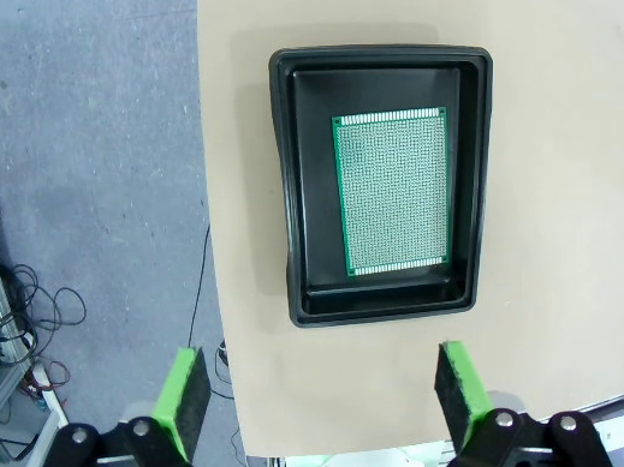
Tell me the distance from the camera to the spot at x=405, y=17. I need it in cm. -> 26.0 cm
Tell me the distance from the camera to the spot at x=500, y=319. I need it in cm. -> 35.5 cm
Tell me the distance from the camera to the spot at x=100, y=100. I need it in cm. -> 106.5 cm
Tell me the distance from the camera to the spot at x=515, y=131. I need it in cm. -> 29.3 cm
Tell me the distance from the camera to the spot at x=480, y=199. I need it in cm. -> 27.5 cm
